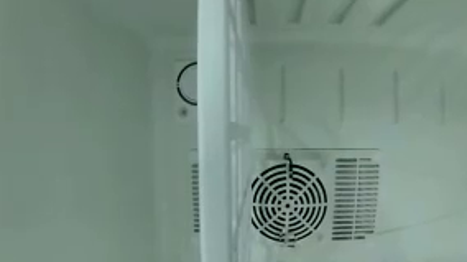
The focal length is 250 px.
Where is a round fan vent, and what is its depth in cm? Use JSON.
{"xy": [286, 190], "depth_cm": 24.5}
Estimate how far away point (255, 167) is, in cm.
24.5
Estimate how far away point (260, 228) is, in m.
0.25
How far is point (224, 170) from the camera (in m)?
0.08
